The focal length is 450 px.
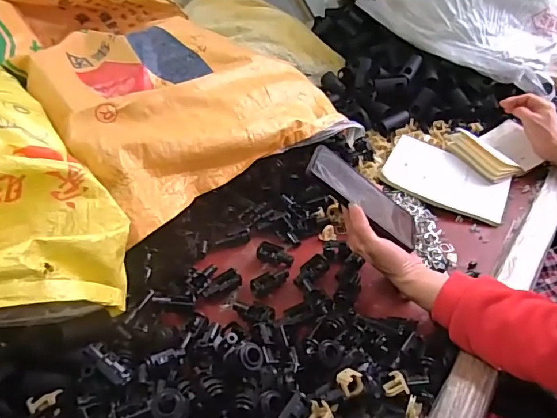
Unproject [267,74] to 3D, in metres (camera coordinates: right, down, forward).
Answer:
(-0.018, -0.224, 0.757)

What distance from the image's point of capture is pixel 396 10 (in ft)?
2.955

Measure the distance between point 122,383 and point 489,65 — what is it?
81.9 centimetres

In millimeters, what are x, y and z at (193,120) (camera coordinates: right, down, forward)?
(-122, -127, 661)

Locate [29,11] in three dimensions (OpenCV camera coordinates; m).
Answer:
(-0.483, -0.383, 0.912)

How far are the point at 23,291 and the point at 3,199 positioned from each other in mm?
94

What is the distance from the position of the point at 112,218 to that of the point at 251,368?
0.214 m

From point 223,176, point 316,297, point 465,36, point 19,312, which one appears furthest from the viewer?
point 465,36

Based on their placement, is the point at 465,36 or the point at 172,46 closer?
the point at 172,46

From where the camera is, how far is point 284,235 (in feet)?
2.231

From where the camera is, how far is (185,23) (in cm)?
78.3

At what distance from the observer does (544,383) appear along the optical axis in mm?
420

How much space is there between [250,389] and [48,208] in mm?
268

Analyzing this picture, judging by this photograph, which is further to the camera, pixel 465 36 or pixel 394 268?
pixel 465 36

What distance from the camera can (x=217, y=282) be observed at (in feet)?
1.997

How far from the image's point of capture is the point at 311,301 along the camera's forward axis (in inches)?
21.99

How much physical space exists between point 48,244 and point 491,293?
0.442 metres

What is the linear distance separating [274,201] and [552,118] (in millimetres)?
481

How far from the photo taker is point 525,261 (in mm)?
585

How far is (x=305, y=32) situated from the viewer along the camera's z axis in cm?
100.7

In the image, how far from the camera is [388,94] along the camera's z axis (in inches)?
34.12

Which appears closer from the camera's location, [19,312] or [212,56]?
[19,312]

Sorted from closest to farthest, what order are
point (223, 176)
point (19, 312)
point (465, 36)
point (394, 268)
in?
point (19, 312) → point (394, 268) → point (223, 176) → point (465, 36)
